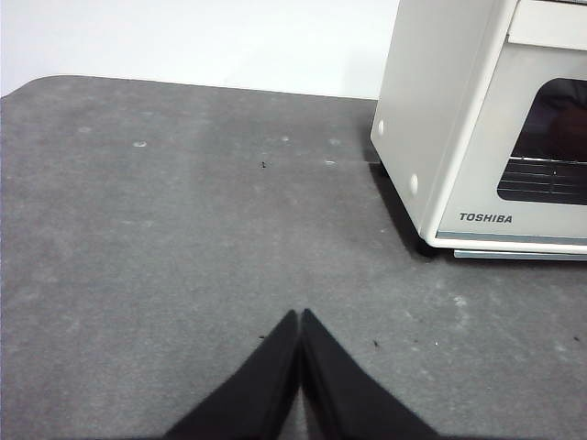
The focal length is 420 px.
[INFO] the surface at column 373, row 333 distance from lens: 11.1 inches
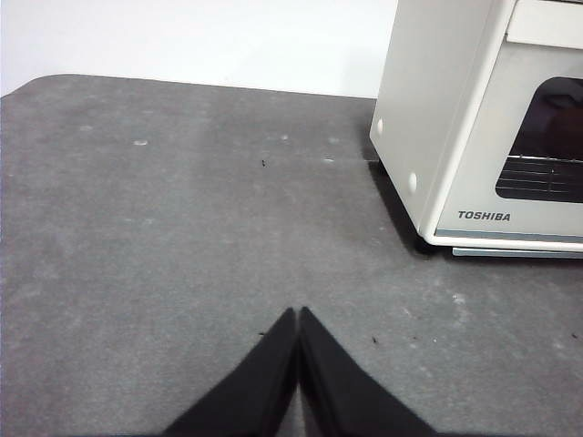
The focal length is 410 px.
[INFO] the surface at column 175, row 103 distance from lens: 24.1 inches
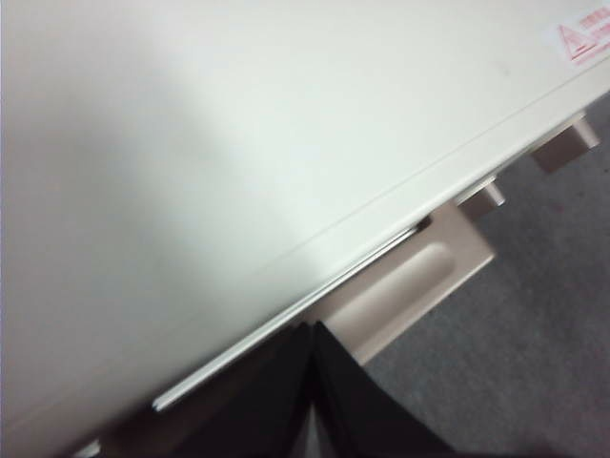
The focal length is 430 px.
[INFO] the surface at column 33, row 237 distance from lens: 3.8 inches
